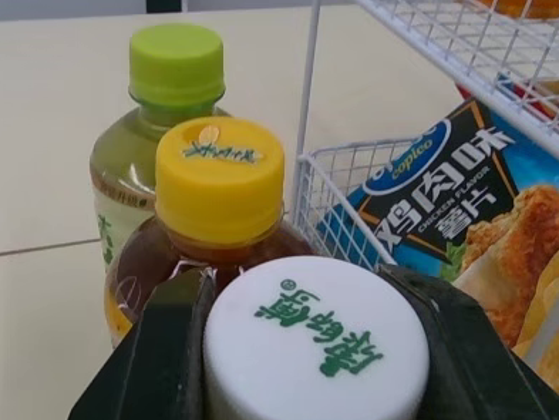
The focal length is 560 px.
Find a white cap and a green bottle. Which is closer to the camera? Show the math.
White cap: at (317, 352), depth ≈ 7.5 cm
Green bottle: at (175, 59), depth ≈ 15.1 cm
Depths: 7.5 < 15.1
Closer: white cap
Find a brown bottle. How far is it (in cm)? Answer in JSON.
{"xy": [219, 165], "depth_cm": 11.3}
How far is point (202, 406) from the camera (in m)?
0.08
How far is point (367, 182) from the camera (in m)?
0.28
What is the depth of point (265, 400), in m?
0.07
